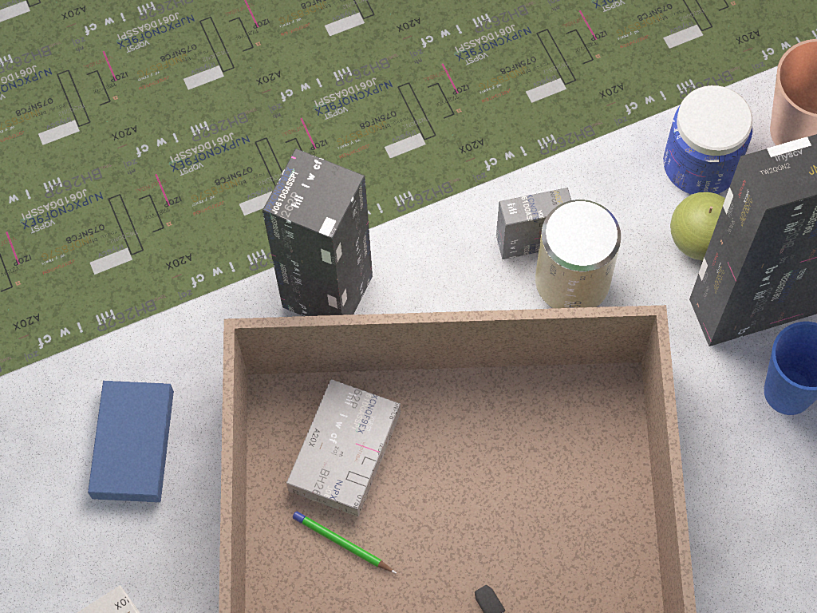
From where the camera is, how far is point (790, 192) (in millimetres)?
1344

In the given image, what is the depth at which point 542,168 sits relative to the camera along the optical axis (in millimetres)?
1689

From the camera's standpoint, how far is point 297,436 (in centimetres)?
157.6

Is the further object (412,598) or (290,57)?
(290,57)

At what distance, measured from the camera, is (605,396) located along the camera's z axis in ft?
5.209

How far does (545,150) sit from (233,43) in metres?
0.511

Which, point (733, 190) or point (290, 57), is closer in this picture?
point (733, 190)

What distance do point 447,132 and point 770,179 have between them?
1175 millimetres

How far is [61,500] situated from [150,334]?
183 mm

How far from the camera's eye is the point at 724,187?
5.444ft

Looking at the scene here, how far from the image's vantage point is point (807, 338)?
153.6 centimetres

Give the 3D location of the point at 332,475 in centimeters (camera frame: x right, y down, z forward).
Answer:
(-7.0, 15.6, 153.2)

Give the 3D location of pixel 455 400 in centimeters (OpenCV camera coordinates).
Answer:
(4.5, 9.0, 158.8)

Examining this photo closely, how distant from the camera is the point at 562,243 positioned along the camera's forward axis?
5.031ft

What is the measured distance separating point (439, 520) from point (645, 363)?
24.7 centimetres

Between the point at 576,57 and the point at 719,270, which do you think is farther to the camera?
the point at 576,57

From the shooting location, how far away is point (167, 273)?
2.403 meters
